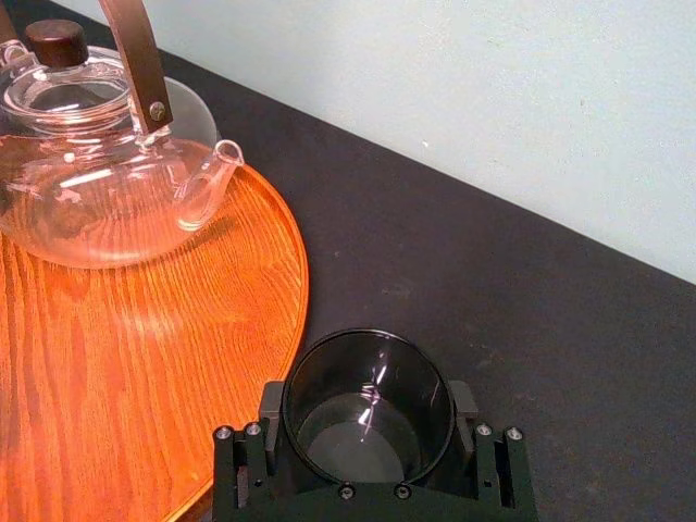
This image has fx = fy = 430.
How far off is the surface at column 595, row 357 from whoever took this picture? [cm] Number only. 25.1
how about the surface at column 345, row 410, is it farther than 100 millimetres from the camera yes
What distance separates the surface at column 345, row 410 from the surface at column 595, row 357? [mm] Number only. 156
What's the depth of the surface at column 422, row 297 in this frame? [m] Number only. 0.274
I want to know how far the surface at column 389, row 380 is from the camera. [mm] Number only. 196
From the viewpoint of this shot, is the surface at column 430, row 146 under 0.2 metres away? no
